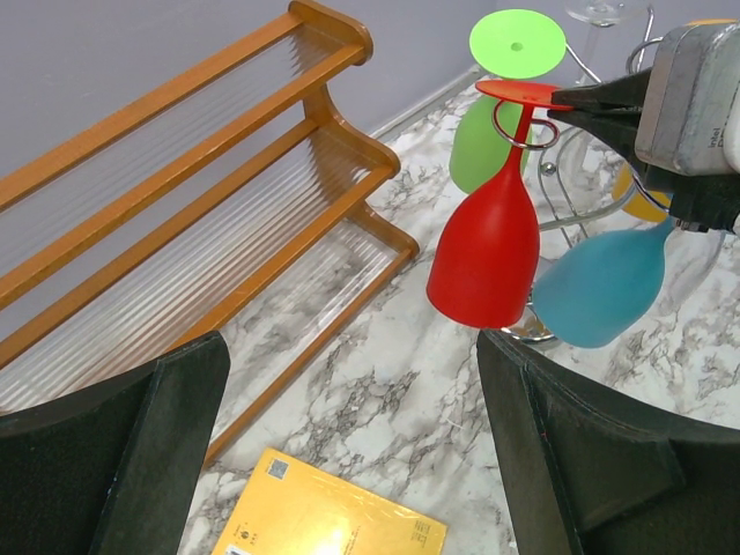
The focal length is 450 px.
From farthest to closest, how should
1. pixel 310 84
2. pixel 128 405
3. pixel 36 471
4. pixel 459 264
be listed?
pixel 310 84, pixel 459 264, pixel 128 405, pixel 36 471

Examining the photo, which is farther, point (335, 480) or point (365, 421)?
point (365, 421)

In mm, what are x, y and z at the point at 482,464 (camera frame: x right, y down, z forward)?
(123, 205, 513)

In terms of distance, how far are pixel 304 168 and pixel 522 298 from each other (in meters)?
0.414

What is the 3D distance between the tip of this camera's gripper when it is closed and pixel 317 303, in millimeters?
481

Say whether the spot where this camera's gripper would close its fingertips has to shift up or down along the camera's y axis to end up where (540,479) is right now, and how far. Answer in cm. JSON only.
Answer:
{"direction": "down", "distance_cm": 2.3}

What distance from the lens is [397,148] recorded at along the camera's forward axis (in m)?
0.782

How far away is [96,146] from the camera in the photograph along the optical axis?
1.223 ft

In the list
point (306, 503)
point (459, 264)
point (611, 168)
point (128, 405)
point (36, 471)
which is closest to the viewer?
point (36, 471)

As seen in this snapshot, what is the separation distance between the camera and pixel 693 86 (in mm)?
130

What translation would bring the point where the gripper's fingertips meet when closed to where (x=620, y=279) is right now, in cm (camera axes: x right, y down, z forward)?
(19.3, -2.2, 19.1)

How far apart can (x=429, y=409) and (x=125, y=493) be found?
0.487m

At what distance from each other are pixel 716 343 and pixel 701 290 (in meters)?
0.081

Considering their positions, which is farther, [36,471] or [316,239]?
[316,239]

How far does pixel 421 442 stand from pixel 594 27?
451 millimetres

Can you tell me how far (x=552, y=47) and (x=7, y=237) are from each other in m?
0.454

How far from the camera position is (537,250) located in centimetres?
33.9

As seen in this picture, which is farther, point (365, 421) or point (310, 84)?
point (365, 421)

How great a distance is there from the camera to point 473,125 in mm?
442

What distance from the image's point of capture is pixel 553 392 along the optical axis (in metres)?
0.091

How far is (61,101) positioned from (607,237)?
0.511m

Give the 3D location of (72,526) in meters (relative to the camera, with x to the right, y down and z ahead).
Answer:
(-0.048, 0.039, 0.072)

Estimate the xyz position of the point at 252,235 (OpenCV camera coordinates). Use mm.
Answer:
(-171, -68, 637)

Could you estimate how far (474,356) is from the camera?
581mm

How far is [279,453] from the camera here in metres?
0.509

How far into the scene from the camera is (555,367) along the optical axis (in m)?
0.106

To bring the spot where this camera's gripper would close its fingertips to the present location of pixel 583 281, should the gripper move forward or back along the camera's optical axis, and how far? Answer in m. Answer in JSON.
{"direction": "forward", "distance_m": 0.211}
